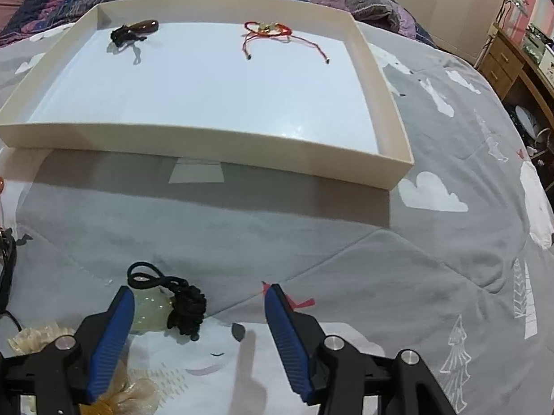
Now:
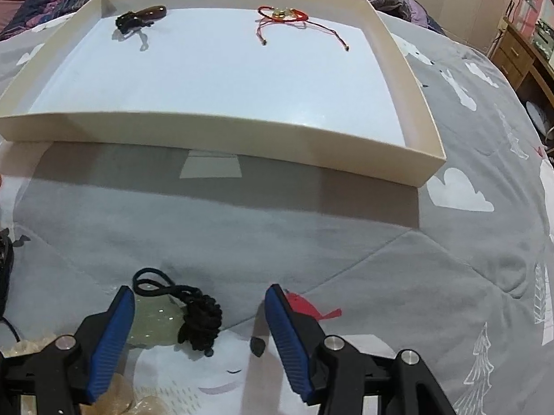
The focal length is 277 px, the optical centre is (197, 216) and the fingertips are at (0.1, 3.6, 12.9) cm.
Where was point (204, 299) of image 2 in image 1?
[190, 289]
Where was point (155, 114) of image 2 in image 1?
[147, 127]
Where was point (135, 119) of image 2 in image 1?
[131, 130]
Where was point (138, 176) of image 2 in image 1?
[132, 182]
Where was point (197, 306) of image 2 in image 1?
[184, 294]
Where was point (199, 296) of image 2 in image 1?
[186, 287]
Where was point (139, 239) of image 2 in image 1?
[134, 238]
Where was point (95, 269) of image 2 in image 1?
[93, 265]
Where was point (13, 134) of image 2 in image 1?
[15, 141]
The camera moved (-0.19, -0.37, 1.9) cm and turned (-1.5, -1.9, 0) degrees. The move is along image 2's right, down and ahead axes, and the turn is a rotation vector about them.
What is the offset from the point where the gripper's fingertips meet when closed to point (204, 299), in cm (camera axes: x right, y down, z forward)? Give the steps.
Same point in image 1: (190, 289)
Lens distortion: small
With the camera's turn undone = (190, 289) rotated by (1.5, 1.9, 0) degrees = (199, 281)
Disparity in y = 281 - 299 = -18 px
Pixels from centre = 281 - 216 = 65 px
Depth = (focal length * move down - pixels from centre * move ahead) / disparity = (277 * (-0.37) - 65 * 1.9) / (-18) = (-102.49 - 123.5) / (-18) = -225.99 / (-18) = 12.6 cm
Right of the camera = (x - centre x) * depth / focal length = (204 - 197) * 12.6 / 277 = 0.3 cm
Down from the camera = (y - centre y) * depth / focal length = (299 - 216) * 12.6 / 277 = 3.8 cm
Offset = (right, down, depth) - fingertips = (0.3, 3.8, 12.6) - (0.1, 3.6, 12.9) = (0.2, 0.2, -0.3) cm
Between the fingers? yes
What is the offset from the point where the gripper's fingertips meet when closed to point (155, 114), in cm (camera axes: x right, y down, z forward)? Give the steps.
Same point in image 1: (147, 127)
Lens distortion: small
With the camera's turn undone = (147, 127) rotated by (1.5, 1.9, 0) degrees = (156, 119)
Disparity in y = 119 - 114 = 5 px, too small to triangulate
Depth by eye: about 13.8 cm
Right of the camera: about -2.3 cm
Down from the camera: about -5.4 cm
Offset = (right, down, depth) - fingertips = (-2.3, -5.4, 13.8) - (0.1, 3.6, 12.9) = (-2.4, -9.0, 0.9) cm
Between the fingers? no
